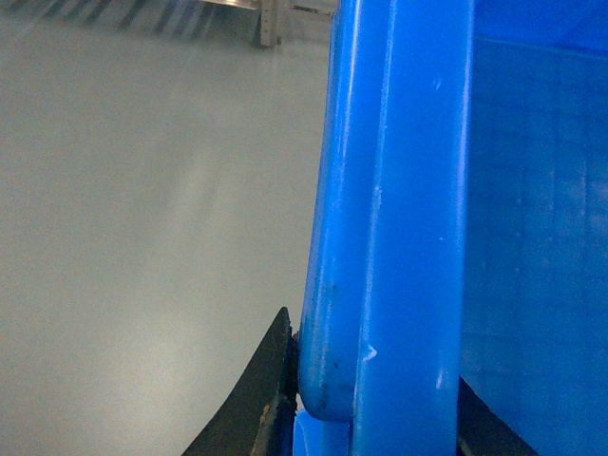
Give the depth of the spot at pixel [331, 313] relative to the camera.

6.8cm

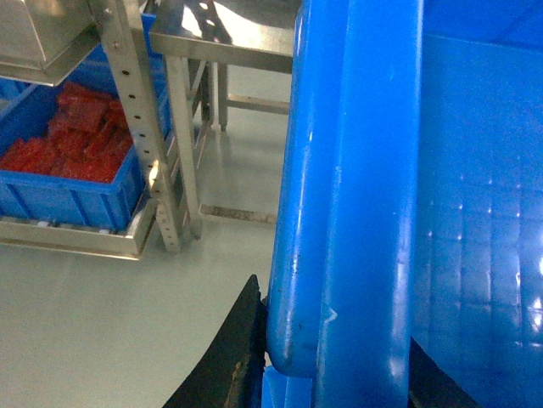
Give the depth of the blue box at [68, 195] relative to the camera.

75.1cm

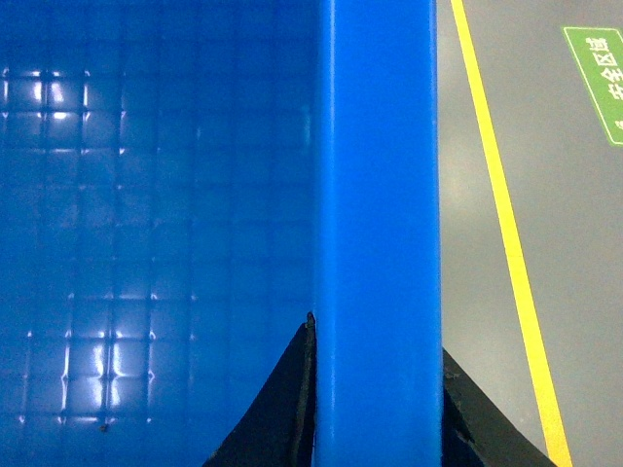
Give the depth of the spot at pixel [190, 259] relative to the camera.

21.5cm

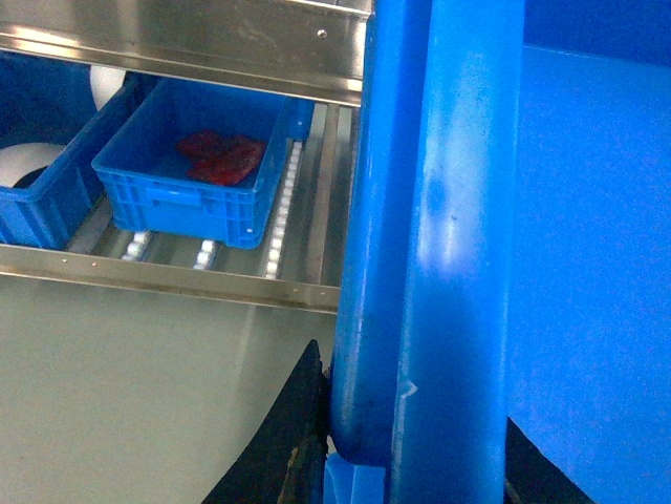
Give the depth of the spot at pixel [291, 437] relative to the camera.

6.7cm

